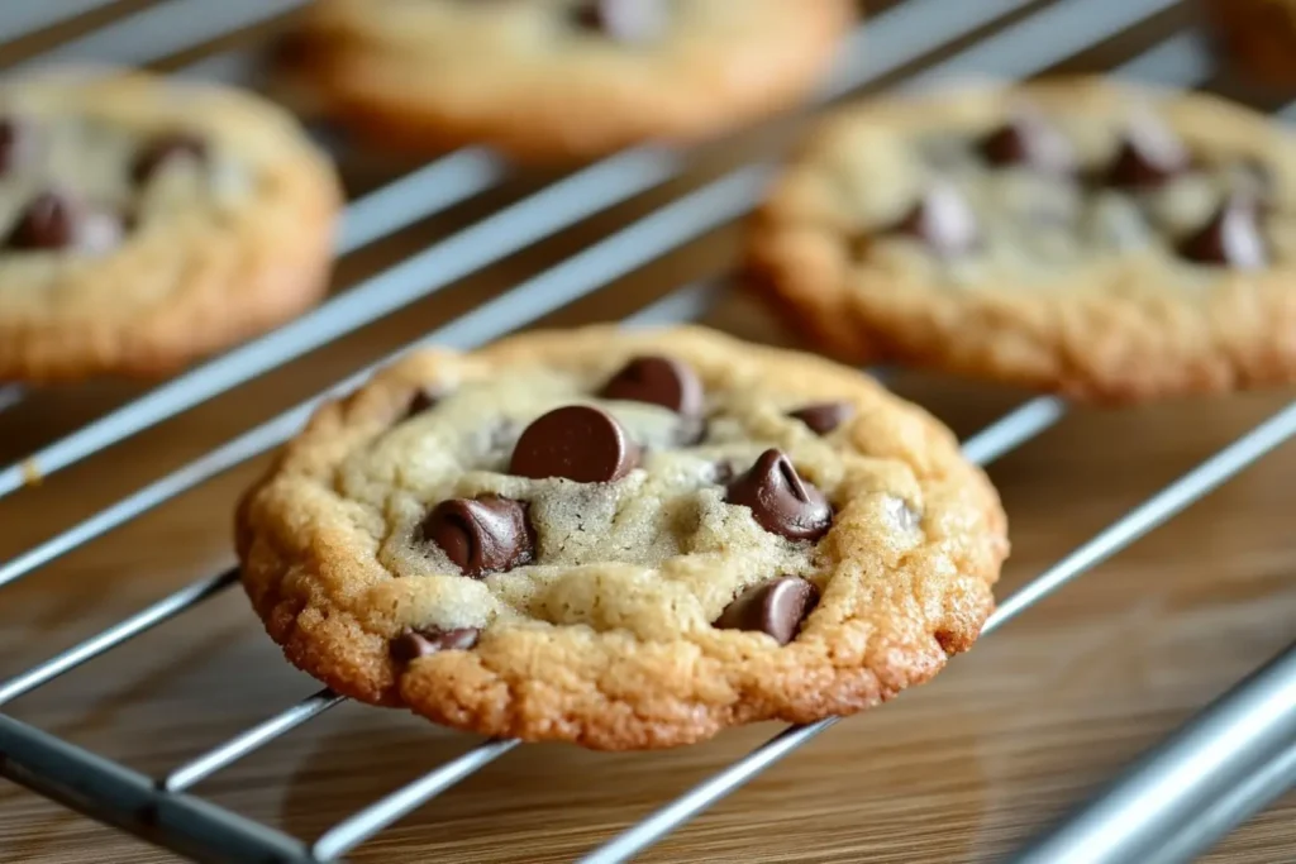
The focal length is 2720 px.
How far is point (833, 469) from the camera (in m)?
0.273
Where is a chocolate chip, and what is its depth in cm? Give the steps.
Position in the image: (575, 447)
Opposite edges: (514, 448), (637, 447)
Apparent span = sqrt((637 - 514)^2 + (448 - 447)^2) = 123 px
Physical span ≈ 1.2 cm
Depth = focal length * physical span / apparent span = 2720 * 1.2 / 123 = 26.5 cm
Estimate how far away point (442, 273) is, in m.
0.351
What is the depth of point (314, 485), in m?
0.275
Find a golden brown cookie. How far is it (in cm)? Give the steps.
Position in the image: (622, 539)
Opposite edges: (237, 539), (1005, 539)
Apparent span = 1005 - 237 = 768 px
Physical span ≈ 7.4 cm
Depth = focal length * physical span / apparent span = 2720 * 7.4 / 768 = 26.2 cm
